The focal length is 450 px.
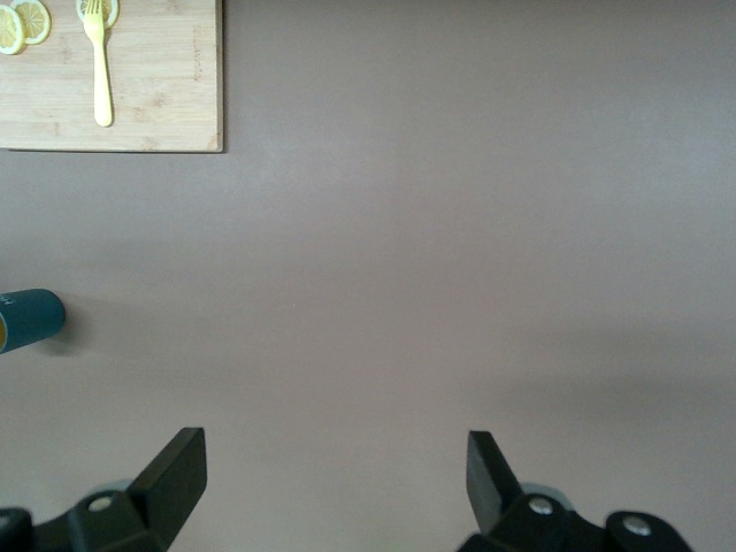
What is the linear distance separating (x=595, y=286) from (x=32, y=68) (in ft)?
2.631

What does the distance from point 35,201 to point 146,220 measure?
0.590 feet

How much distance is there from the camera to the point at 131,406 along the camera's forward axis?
0.670 meters

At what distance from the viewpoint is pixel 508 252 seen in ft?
1.849

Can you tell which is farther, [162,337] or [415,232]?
[162,337]

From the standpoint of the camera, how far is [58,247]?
0.652 metres

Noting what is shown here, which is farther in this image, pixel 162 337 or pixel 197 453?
pixel 162 337

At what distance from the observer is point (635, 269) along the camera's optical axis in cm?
54.5

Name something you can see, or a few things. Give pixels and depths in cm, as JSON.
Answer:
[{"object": "cup", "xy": [29, 319], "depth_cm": 60.5}]

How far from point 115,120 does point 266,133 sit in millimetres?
210

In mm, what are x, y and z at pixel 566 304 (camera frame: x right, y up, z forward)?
(248, -33, 562)

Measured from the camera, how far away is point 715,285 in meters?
0.535

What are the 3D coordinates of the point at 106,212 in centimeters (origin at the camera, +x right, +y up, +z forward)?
(-37.9, 9.4, 63.3)

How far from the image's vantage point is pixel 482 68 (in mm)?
538

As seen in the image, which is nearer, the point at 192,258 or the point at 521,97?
the point at 521,97

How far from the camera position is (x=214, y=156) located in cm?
60.0

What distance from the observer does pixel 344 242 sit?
591mm

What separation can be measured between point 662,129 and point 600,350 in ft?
0.905
